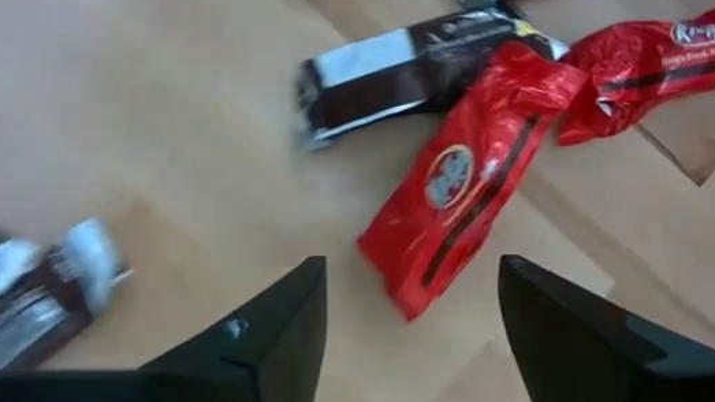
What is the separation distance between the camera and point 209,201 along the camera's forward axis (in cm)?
15.5

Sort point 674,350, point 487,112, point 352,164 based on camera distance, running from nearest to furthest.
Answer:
point 674,350 < point 487,112 < point 352,164

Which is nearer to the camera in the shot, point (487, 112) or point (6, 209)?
point (487, 112)

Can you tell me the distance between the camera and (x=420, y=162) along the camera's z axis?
133 mm

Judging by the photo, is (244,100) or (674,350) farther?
(244,100)

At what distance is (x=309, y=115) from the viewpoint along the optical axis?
14.4 centimetres

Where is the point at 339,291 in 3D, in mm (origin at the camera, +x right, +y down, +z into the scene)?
(-6, 31, 152)

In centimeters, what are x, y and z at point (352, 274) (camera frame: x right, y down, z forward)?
(-0.2, 2.5, 15.2)

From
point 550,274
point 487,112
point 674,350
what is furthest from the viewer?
point 487,112

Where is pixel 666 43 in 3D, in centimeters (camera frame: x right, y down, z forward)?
(9.0, -4.6, 12.4)

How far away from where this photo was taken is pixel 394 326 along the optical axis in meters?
0.151

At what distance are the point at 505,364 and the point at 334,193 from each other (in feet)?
0.272

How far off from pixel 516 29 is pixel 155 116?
0.123m

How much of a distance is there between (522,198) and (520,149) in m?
0.026

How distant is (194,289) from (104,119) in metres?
0.066

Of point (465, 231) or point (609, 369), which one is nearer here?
point (609, 369)

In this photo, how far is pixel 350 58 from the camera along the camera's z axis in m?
0.143

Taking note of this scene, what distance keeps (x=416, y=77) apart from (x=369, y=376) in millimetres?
101

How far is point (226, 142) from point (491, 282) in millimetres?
102

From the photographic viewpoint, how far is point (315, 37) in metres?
0.153

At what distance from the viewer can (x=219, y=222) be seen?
0.155 metres

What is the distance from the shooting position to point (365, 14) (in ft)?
0.500

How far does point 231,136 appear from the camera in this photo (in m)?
0.155
